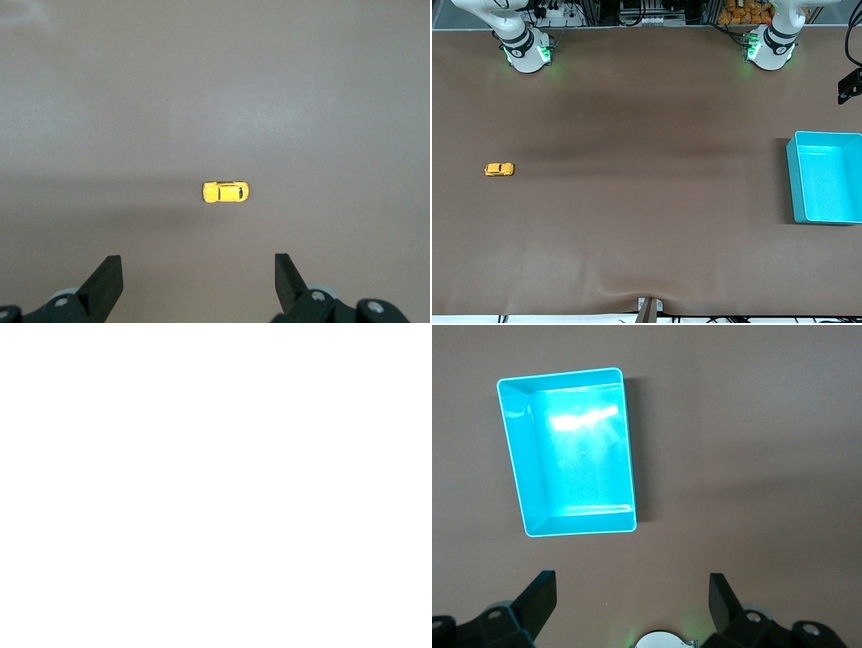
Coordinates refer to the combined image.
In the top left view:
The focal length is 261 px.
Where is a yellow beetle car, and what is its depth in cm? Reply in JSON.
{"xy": [225, 191], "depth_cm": 59.9}
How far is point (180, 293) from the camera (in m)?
0.647
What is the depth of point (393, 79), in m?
0.604
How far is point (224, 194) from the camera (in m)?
0.599
